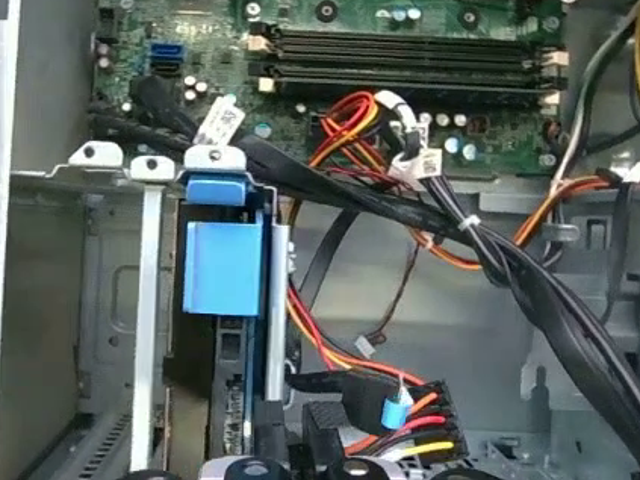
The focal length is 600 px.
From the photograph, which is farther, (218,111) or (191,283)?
(218,111)

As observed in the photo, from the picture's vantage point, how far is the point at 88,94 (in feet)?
0.956

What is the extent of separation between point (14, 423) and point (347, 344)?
175 millimetres

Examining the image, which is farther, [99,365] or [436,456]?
[99,365]

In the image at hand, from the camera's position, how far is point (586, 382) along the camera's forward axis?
8.57 inches

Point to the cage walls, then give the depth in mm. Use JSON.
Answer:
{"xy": [117, 330], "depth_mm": 318}

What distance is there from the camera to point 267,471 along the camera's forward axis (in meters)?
0.116

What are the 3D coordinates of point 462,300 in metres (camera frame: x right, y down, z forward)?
(0.077, 0.032, 0.340)

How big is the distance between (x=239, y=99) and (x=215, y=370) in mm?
172

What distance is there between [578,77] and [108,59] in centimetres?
24.9

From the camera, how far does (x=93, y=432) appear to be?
27.5cm

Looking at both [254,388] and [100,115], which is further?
[100,115]

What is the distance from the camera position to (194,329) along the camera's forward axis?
17.5 cm

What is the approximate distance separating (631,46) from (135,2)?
0.266 metres

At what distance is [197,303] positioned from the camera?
0.555ft

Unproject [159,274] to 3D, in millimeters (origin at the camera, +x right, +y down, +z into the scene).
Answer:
(-47, 10, 175)

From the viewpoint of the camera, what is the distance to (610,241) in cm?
26.3

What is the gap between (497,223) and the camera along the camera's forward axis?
1.089 feet
